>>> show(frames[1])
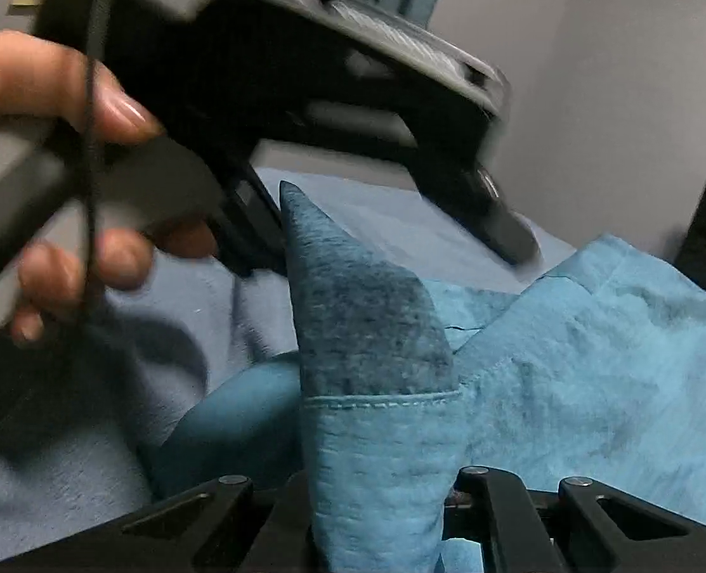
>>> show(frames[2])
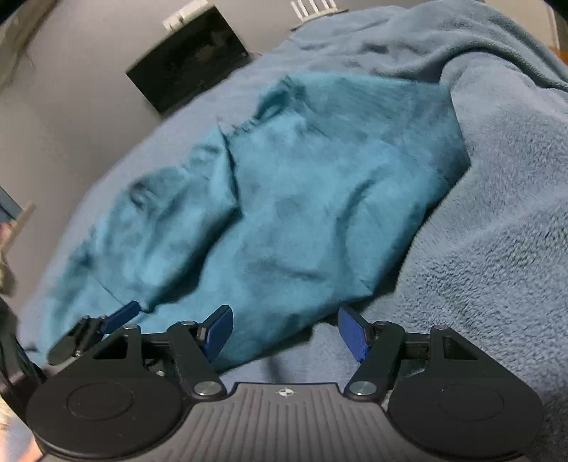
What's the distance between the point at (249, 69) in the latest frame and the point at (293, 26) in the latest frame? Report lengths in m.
1.04
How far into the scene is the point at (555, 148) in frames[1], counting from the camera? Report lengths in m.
2.17
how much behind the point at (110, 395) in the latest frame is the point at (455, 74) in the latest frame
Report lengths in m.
0.18
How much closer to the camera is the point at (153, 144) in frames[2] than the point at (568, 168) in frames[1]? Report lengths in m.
1.37
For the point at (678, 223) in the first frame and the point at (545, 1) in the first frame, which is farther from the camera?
point at (545, 1) in the first frame
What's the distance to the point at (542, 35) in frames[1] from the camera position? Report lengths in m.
2.13
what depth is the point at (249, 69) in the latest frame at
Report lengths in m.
0.75
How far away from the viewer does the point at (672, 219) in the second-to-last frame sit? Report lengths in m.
1.67
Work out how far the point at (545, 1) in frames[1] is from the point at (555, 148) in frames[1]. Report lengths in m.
0.85
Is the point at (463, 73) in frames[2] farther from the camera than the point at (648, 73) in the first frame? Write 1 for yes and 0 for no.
0
